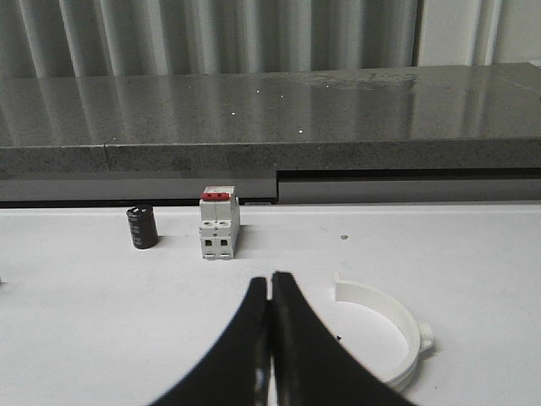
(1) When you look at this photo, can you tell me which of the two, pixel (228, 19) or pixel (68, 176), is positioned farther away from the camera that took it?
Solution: Pixel (228, 19).
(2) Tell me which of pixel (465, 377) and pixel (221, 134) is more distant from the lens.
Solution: Pixel (221, 134).
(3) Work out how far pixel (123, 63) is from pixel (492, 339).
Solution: 99.5 centimeters.
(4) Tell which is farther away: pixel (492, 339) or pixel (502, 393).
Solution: Pixel (492, 339).
